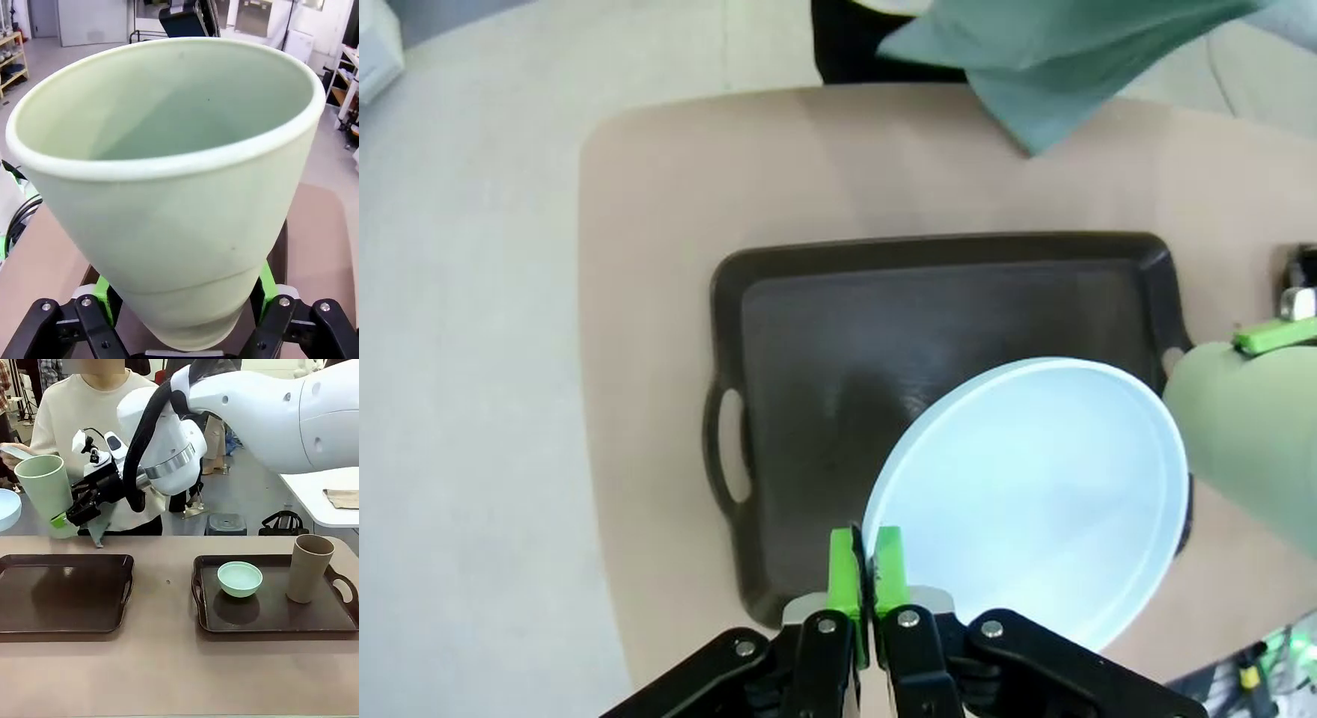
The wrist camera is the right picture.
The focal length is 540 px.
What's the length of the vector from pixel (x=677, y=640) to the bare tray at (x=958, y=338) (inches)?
Approx. 13.0 in
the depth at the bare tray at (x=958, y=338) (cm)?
Approx. 42.4 cm
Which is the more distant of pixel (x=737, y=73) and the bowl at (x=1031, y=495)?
Pixel (x=737, y=73)
